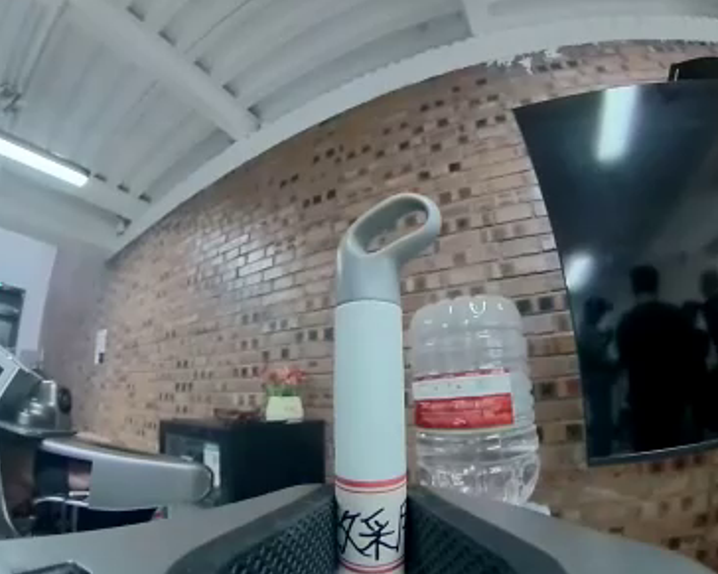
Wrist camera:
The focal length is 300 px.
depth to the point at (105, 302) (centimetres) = 246.8
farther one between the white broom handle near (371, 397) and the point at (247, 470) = point at (247, 470)
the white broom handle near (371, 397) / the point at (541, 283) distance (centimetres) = 91.1
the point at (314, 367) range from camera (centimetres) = 109.9
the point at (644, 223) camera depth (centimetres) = 39.1
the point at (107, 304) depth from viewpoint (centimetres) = 242.3
